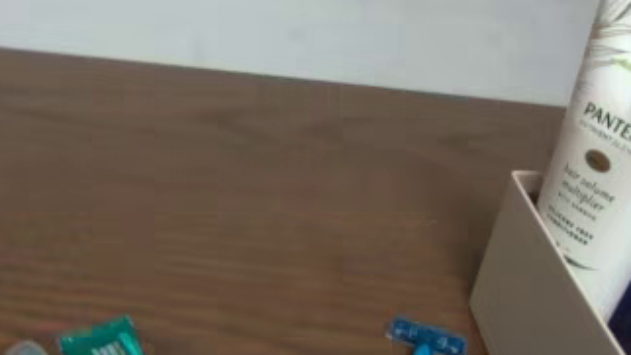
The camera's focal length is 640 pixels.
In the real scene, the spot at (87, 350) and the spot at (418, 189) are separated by 261 millimeters, point to point.
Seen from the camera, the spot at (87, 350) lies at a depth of 293 millimeters.
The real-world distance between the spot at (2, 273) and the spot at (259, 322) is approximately 139 millimeters.
